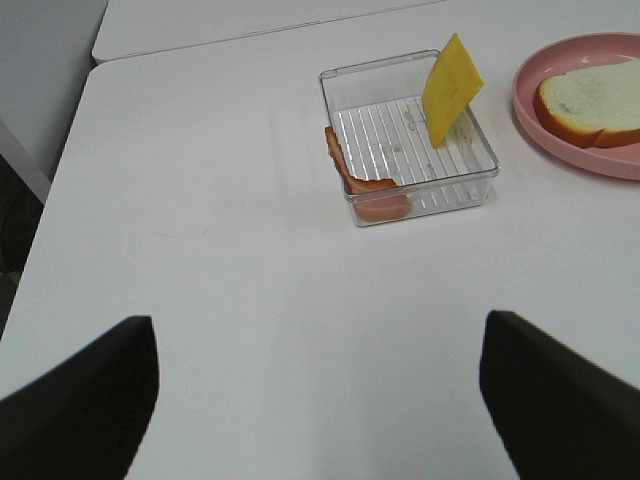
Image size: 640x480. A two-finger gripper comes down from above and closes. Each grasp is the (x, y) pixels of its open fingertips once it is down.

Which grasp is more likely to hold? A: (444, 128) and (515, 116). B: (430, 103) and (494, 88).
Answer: B

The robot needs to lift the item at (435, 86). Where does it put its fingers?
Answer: [[420, 84], [487, 79]]

